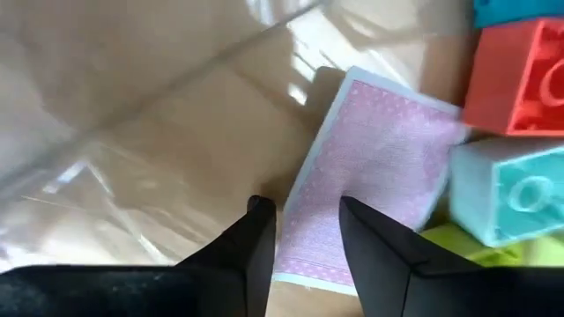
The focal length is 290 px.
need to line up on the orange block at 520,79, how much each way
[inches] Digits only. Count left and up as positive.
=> [-2.3, 2.0]
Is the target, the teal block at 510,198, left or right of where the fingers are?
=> right
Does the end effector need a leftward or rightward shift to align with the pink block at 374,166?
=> right
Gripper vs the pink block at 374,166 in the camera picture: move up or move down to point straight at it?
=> up
